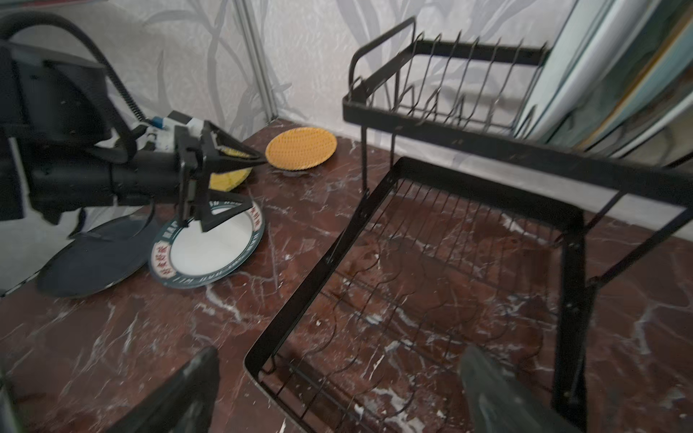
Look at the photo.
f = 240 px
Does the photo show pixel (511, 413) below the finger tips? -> Yes.
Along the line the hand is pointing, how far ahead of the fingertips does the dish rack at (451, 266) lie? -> The dish rack at (451, 266) is 25.2 cm ahead.
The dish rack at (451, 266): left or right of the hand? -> That's right.
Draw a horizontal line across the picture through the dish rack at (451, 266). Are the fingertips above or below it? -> In the picture, the fingertips are below the dish rack at (451, 266).
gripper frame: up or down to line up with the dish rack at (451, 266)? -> It's down.
